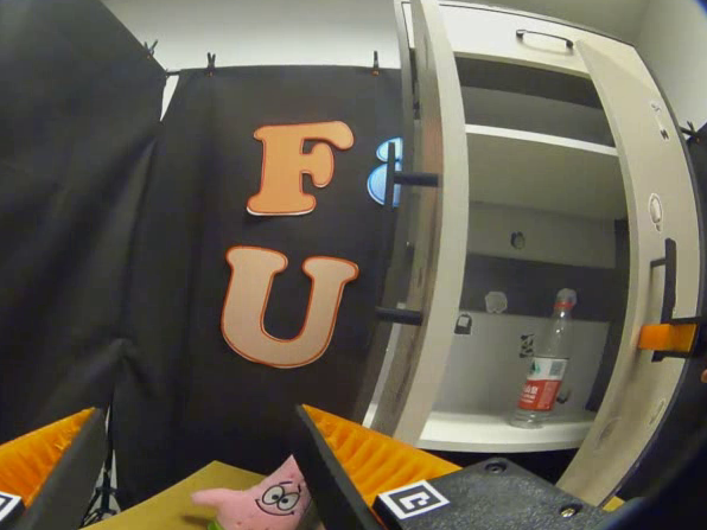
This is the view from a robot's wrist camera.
What's the distance from my viewpoint to pixel (266,250)? (Unit: centimeters) Round it.
=> ~101 centimeters
need distance pixel (516,136) to pixel (409,55)
(Unit: centimeters) Round it.
=> ~23 centimeters
Quick one: pixel (311,101) nearer the lens than pixel (409,55)?
=> nope
